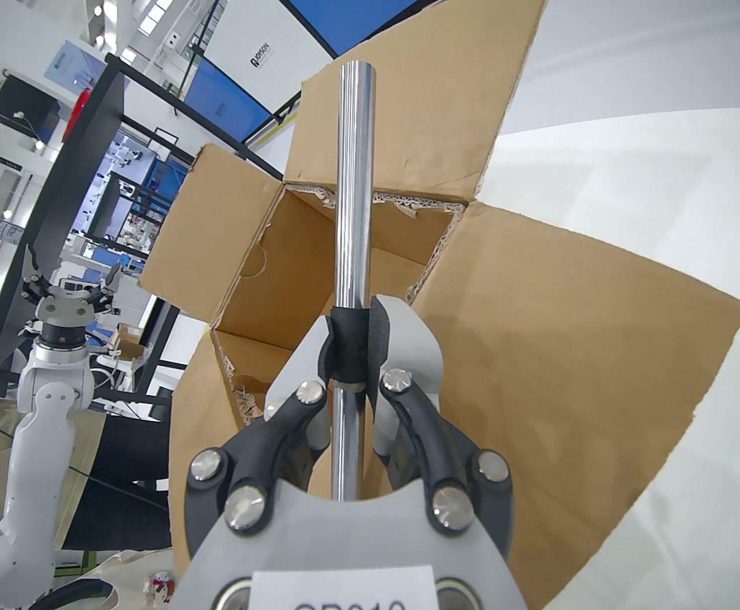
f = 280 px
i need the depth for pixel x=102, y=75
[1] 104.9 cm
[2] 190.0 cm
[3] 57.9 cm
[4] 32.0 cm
3

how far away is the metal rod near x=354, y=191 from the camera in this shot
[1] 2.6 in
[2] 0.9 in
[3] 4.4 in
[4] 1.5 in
3

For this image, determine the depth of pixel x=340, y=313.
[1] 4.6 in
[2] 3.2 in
1

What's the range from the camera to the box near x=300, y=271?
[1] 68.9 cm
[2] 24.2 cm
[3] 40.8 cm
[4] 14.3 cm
3

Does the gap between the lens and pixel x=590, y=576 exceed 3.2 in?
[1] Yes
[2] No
1

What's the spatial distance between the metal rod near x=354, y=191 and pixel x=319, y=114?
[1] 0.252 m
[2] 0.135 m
1

